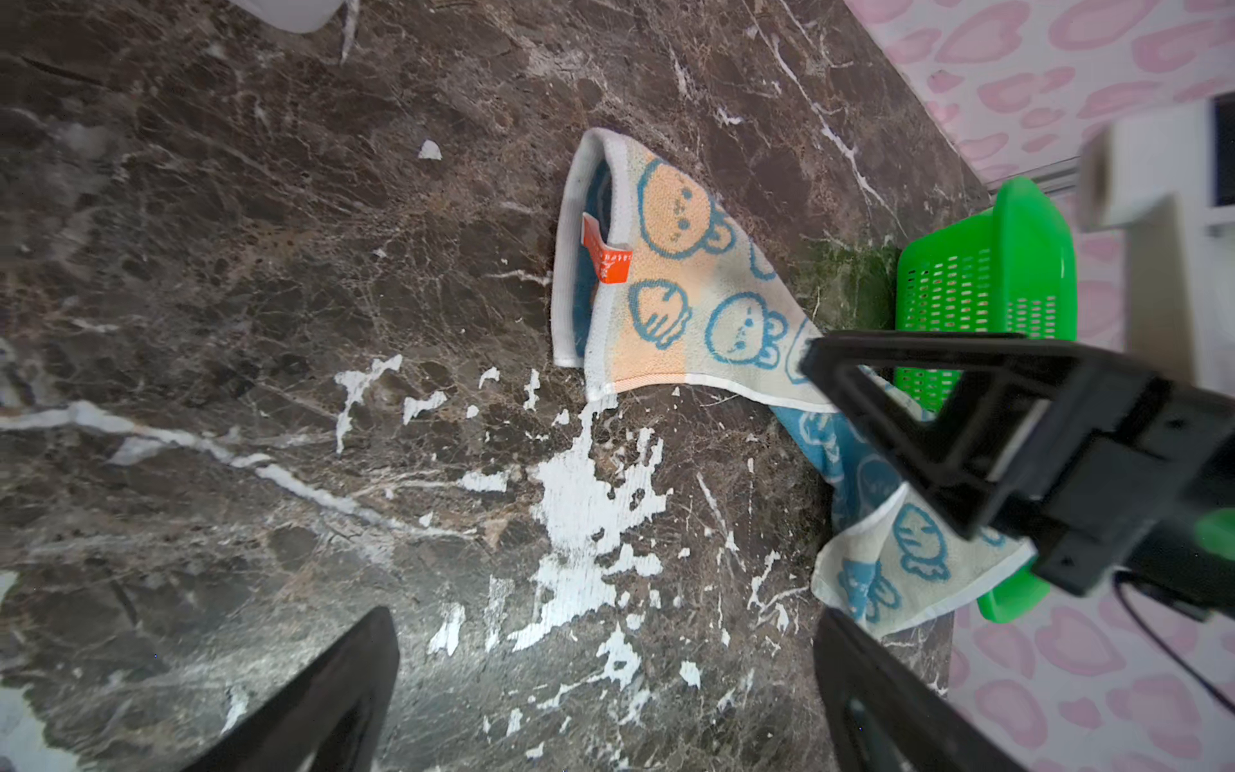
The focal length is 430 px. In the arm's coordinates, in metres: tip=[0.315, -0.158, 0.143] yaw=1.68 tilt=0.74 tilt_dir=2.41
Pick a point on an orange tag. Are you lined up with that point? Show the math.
Orange tag: pixel (605, 258)
Where the gripper would land if it went straight down: (435, 500)
Offset right in the picture ≈ 0.067 m
Offset up in the picture ≈ 0.108 m
Picture right, in the arm's axes = (cos(yaw), sin(yaw)) = (cos(1.68), sin(1.68)) = (-0.109, 0.994)
Picture up, in the arm's axes = (-sin(yaw), cos(yaw)) = (-0.994, -0.109)
Move = offset right * picture right + offset up * picture up = 0.067 * (-0.109, 0.994) + 0.108 * (-0.994, -0.109) = (-0.115, 0.055) m
Target = tip + move = (0.315, -0.158) + (-0.115, 0.055) = (0.200, -0.103) m
Length of the move = sqrt((-0.115)^2 + 0.055^2) = 0.127 m
Lined up (within 0.02 m)? 0.127 >= 0.02, so no
